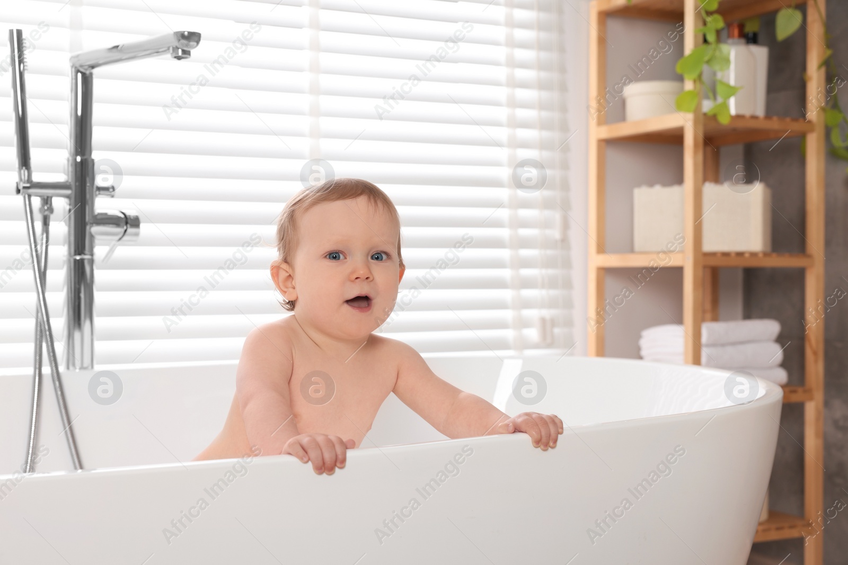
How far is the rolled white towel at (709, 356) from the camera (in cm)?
165.2
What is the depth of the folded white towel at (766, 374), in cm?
165.2
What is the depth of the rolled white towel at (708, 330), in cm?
165.4
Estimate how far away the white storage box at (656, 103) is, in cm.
173.6
